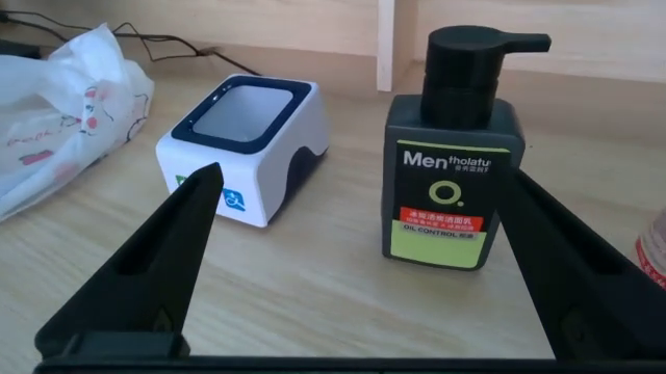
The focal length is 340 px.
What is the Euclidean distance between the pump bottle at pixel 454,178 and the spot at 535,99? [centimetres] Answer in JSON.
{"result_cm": 26.7}
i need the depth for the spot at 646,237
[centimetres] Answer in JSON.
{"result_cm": 18.3}
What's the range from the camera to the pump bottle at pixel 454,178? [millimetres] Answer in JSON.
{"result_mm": 164}
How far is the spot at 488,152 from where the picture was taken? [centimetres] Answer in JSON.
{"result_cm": 15.2}
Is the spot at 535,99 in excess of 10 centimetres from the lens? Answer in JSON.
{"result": true}
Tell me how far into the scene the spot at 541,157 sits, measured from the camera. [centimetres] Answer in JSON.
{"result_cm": 29.0}
